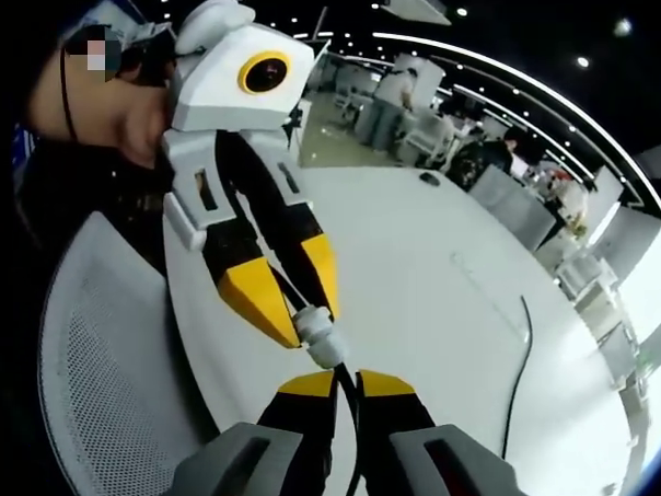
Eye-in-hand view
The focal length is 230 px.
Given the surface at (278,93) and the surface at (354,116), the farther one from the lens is the surface at (354,116).
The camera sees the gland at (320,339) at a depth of 10.1 cm.
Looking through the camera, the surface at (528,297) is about 50.9 cm away.
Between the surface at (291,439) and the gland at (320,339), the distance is 5.6 cm.
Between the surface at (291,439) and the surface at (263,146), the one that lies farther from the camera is the surface at (263,146).
